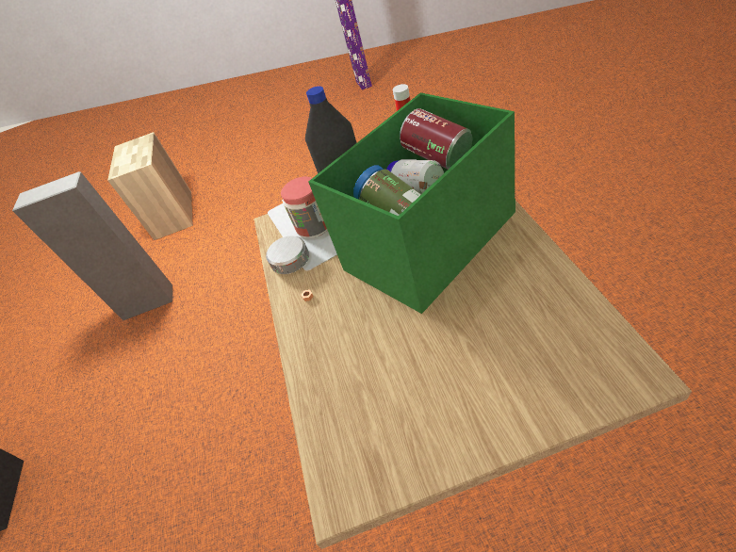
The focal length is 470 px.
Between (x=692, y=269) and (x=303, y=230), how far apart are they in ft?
5.317

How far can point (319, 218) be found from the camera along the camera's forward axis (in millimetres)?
987

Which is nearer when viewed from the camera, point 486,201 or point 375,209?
point 375,209

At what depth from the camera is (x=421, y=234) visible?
717 mm

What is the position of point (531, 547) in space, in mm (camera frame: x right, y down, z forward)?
(463, 773, 1337)

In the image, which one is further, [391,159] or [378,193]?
[391,159]

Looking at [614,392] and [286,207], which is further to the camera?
[286,207]

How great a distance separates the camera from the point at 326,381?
77.0cm

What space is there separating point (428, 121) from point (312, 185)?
22.7 cm

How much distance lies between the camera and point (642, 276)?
6.079 feet

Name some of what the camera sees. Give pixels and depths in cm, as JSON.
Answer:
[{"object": "jar", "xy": [302, 208], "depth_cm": 95.5}, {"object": "can", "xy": [287, 254], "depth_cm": 94.8}]

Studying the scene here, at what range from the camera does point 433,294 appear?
2.693 ft

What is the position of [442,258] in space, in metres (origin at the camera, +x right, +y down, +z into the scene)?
(0.126, -0.030, 0.793)

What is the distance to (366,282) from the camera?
2.934 ft

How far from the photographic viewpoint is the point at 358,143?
2.691 feet

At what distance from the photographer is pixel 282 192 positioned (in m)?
0.969

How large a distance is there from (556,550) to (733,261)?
130.0 cm

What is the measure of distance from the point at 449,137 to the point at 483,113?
0.301 feet
